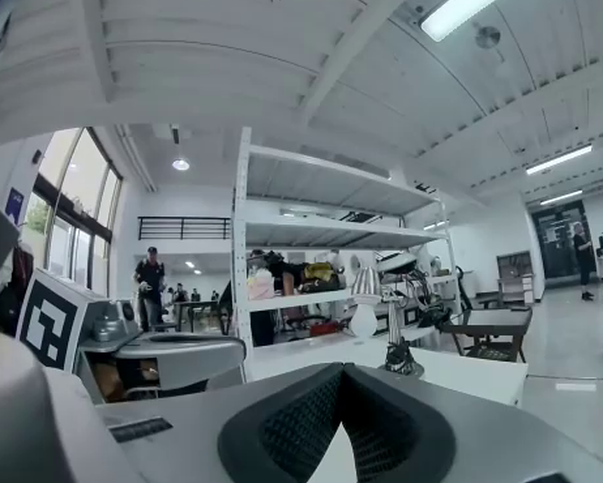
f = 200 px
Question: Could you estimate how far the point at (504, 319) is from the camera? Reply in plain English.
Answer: Somewhere near 0.86 meters.

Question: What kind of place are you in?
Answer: I'm in a large, bright indoor space that looks like a workshop or warehouse.

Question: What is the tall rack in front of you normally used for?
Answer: It is used for storing and organising items on its shelves.

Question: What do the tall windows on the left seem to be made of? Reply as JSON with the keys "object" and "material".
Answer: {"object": "windows", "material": "glass"}

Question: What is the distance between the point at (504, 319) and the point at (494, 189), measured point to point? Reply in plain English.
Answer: Somewhere around 3.65 meters.

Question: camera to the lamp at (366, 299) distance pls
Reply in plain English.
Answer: Roughly 0.32 meters.

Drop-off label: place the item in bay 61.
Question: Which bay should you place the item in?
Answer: Bay 61

